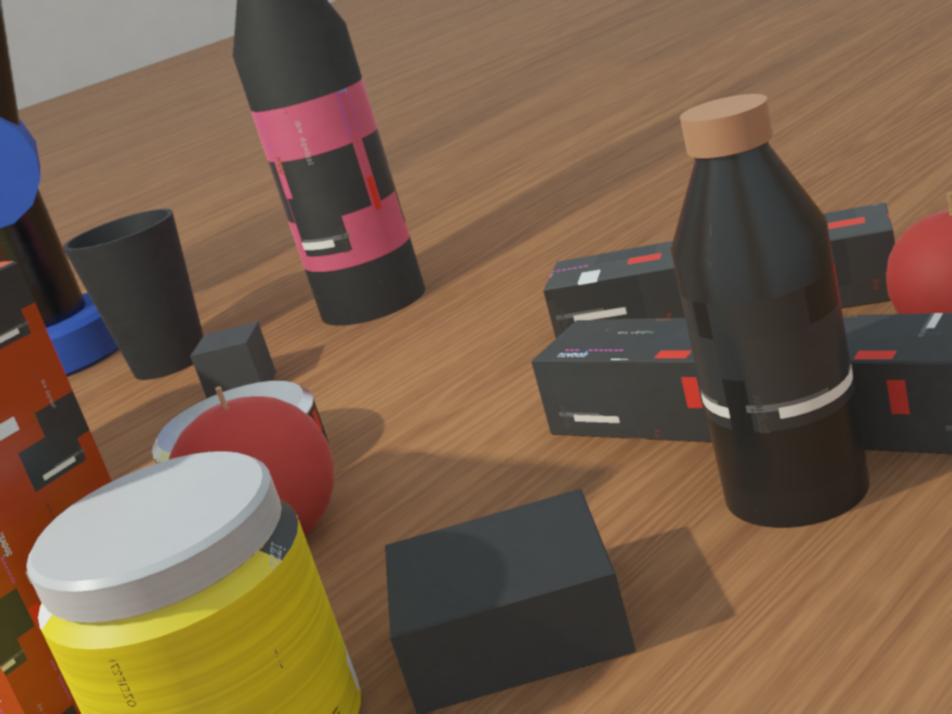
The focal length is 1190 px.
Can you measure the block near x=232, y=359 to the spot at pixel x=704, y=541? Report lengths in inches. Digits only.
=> 14.0
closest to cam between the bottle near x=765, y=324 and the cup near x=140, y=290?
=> bottle
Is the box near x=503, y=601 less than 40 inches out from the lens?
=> Yes
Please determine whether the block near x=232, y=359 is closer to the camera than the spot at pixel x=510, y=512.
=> No
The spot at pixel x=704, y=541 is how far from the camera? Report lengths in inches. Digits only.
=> 17.7
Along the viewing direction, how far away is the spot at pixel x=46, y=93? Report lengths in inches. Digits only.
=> 134.9
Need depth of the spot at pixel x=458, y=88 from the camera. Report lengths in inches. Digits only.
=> 63.2
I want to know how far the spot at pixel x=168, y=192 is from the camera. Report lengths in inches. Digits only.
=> 57.6
